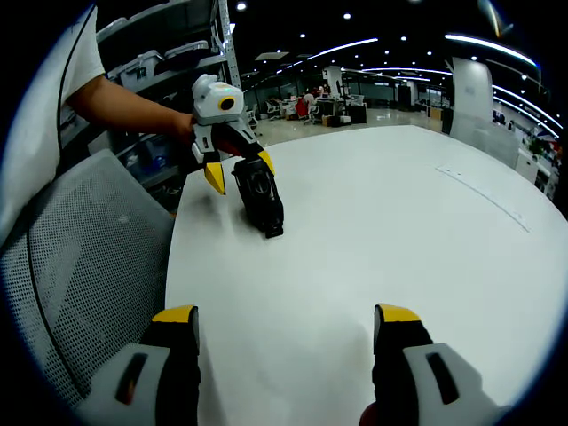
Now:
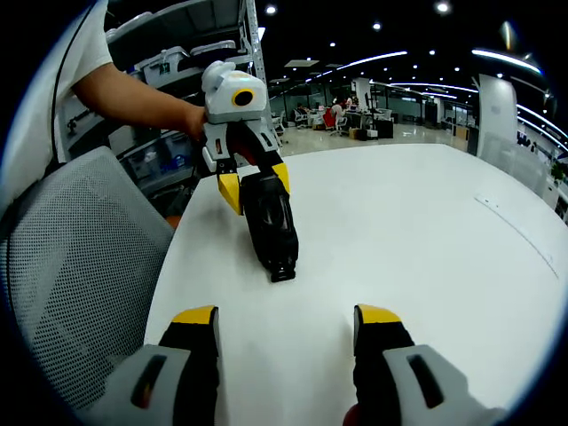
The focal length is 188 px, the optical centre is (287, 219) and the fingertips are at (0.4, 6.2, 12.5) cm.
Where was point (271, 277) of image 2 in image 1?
[265, 235]
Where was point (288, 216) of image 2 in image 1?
[274, 188]
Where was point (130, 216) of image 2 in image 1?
[134, 209]
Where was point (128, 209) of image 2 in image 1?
[132, 203]
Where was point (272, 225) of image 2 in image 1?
[263, 194]
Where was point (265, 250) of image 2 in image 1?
[259, 215]
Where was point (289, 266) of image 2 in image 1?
[278, 225]
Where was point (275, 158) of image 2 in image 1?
[258, 147]
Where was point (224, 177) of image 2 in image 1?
[211, 165]
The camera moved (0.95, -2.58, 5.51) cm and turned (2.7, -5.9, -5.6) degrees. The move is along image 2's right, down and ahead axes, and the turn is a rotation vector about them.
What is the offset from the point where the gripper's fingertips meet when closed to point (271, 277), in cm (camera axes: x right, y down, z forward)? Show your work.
In image 1: (265, 235)
Lens distortion: small
Without the rotation = (265, 235) rotated by (-2.7, 5.9, 5.6) degrees = (282, 243)
Parallax in y = 243 - 277 = -34 px
Pixels from centre = 243 - 219 = 24 px
Depth = (focal length * move down - pixels from centre * move ahead) / parallax = (188 * (-2.58) - 24 * 5.51) / (-34) = (-485.04 - 132.24) / (-34) = -617.28 / (-34) = 18.2 cm
Right of the camera = (x - centre x) * depth / focal length = (271 - 287) * 18.2 / 188 = -1.5 cm
Down from the camera = (y - centre y) * depth / focal length = (277 - 219) * 18.2 / 188 = 5.6 cm
From the fingertips = (right, down, depth) - fingertips = (-1.5, 5.6, 18.2) - (0.4, 6.2, 12.5) = (-1.9, -0.6, 5.7) cm
If I closed now, would that point be between the fingertips? no
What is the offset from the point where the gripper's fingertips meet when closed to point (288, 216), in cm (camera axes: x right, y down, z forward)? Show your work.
In image 1: (274, 188)
Lens distortion: too large to triangulate
Estimated depth ~ 17.4 cm
Right of the camera = (x - centre x) * depth / focal length = (288 - 287) * 17.4 / 188 = 0.1 cm
Down from the camera = (y - centre y) * depth / focal length = (216 - 219) * 17.4 / 188 = -0.3 cm
From the fingertips = (right, down, depth) - fingertips = (0.1, -0.3, 17.4) - (0.4, 6.2, 12.5) = (-0.3, -6.5, 4.9) cm
If I closed now, would that point be between the fingertips? no
